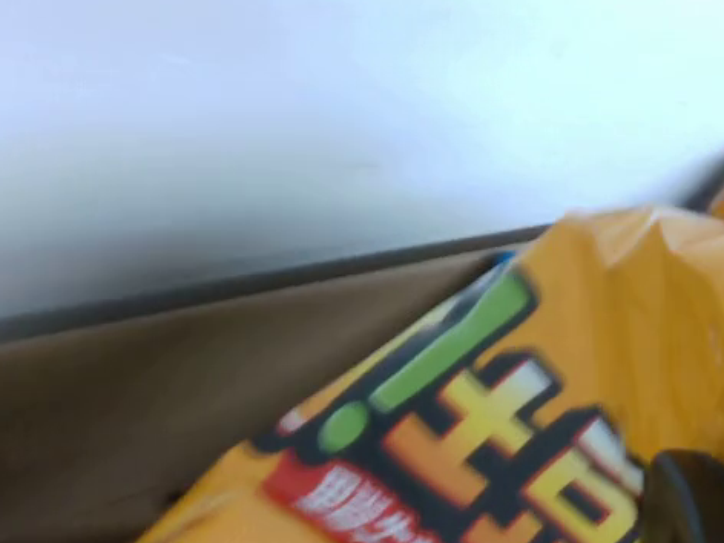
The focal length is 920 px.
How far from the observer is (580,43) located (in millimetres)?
301

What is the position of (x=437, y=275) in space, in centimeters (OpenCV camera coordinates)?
(2.7, 0.1, 33.0)

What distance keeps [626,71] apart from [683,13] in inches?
1.00

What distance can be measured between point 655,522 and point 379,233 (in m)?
0.236

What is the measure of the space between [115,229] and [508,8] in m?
0.133

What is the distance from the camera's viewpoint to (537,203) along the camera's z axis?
0.366m

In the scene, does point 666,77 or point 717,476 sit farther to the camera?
point 666,77

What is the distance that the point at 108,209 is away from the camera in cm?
26.7

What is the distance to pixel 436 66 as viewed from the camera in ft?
0.921

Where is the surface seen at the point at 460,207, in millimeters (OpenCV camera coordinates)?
(37, -24, 347)

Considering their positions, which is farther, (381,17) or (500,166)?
(500,166)

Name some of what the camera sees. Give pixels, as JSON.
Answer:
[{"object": "bag", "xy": [491, 490]}]

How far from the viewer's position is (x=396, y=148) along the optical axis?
0.993 feet

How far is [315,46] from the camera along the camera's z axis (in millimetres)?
253

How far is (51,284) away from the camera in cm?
28.2

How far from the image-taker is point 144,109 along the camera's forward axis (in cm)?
24.4

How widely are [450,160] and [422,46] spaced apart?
0.058 meters

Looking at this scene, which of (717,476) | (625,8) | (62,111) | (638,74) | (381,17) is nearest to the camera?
(717,476)
